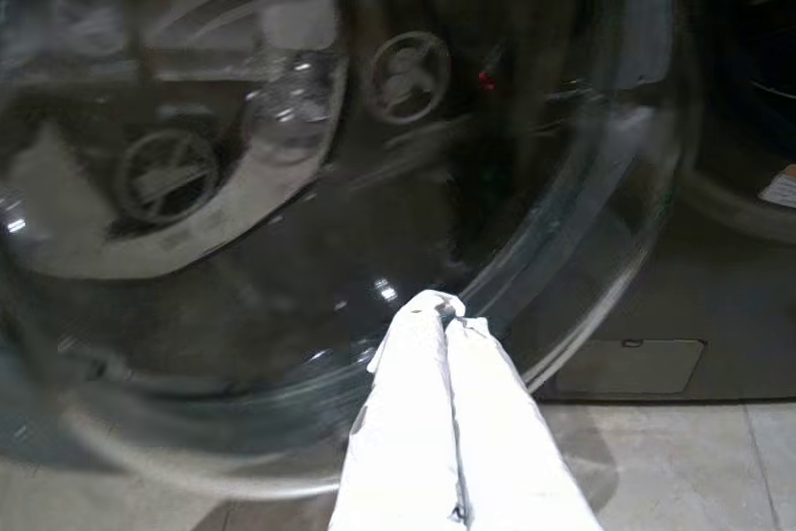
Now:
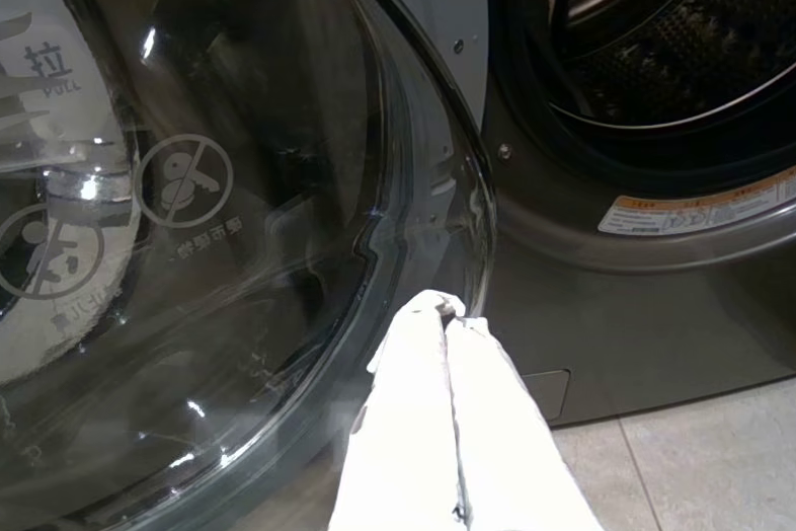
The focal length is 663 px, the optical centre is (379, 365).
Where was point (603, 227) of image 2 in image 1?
[765, 196]
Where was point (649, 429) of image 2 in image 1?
[776, 419]
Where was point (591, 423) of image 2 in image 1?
[714, 404]
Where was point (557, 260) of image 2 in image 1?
[715, 223]
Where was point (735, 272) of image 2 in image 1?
out of view
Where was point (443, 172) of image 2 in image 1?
[633, 101]
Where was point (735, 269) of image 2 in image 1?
out of view
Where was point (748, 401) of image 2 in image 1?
out of view
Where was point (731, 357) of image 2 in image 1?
out of view
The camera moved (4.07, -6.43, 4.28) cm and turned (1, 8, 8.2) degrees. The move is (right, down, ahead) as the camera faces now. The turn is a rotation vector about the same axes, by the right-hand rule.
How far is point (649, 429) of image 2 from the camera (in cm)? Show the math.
In image 1: (776, 419)
Lens distortion: small
Corrected for the turn = (776, 419) rotated by (-1, -8, -8.2) degrees = (664, 380)
Shift in y = 380 - 429 = -49 px
Pixels from centre = 380 - 365 = 15 px
Depth = (focal length * move down - pixels from centre * move ahead) / shift = (663 * (-6.43) - 15 * 4.28) / (-49) = (-4263.09 - 64.2) / (-49) = -4327.29 / (-49) = 88.3 cm
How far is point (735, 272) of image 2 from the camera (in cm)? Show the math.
In image 1: out of view, so can't triangulate
Depth by eye ~ 68.4 cm
